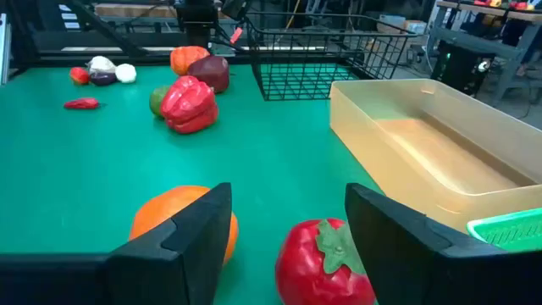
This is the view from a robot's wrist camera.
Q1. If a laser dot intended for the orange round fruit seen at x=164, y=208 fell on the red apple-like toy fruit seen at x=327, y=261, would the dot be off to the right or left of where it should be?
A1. right

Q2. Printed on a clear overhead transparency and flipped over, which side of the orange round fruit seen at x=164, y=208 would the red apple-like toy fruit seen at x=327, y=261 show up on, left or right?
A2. left

